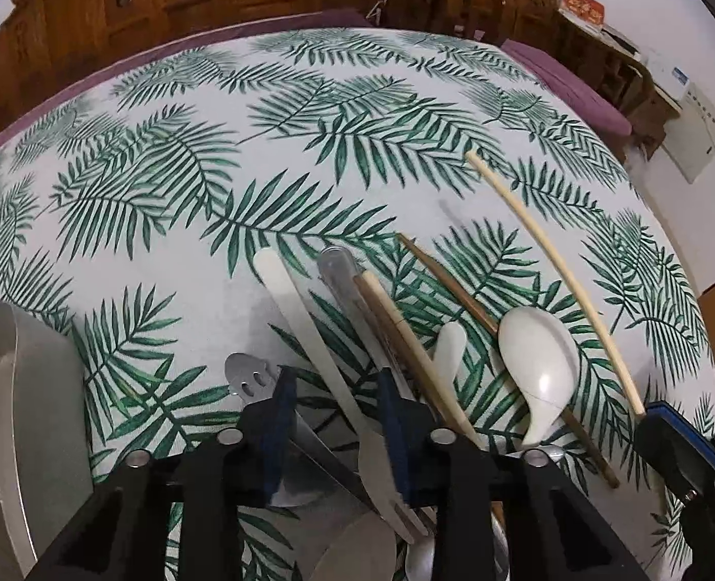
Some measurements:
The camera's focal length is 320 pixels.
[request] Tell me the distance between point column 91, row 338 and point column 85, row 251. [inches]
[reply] 2.7 inches
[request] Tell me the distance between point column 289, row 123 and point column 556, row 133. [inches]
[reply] 11.2 inches
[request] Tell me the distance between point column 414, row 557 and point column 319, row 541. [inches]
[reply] 1.7 inches
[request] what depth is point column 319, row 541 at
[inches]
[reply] 4.0 inches
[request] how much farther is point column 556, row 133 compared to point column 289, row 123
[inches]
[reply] 2.0 inches
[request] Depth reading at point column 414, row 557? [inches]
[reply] 3.9 inches
